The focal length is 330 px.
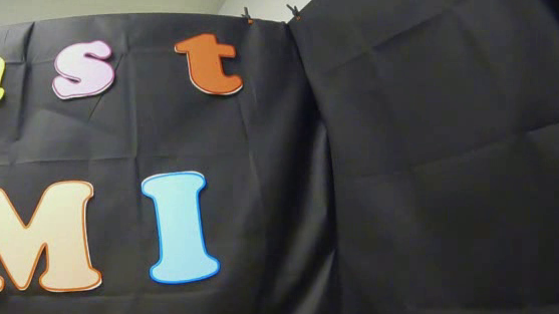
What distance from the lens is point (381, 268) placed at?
76.3 cm

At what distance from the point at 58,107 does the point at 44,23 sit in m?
0.459

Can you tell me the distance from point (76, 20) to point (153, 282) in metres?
0.999

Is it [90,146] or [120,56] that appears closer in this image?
[90,146]

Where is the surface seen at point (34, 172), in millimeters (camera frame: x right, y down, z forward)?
(-570, 24, 592)

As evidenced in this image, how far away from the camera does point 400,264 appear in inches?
28.40

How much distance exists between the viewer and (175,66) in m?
0.910

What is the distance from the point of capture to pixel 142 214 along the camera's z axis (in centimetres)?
67.5

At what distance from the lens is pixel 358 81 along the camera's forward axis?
3.036ft

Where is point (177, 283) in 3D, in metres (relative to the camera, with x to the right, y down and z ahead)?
(-0.215, 0.323, 0.638)

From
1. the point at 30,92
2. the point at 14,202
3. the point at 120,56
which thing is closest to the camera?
the point at 14,202

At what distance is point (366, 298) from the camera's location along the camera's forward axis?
771 mm

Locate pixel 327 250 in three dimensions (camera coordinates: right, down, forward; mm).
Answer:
(152, 285, 880)

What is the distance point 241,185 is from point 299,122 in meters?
0.308

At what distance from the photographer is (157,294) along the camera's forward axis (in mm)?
609

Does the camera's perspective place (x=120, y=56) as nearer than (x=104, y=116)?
No

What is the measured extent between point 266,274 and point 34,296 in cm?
56.6

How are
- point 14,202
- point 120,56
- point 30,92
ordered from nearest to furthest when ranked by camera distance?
point 14,202 → point 30,92 → point 120,56

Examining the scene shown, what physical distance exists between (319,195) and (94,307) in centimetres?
68.1

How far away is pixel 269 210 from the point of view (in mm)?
814

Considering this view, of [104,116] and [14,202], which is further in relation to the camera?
[104,116]

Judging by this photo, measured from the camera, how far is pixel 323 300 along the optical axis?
32.18 inches

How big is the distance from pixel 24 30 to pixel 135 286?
1010 millimetres
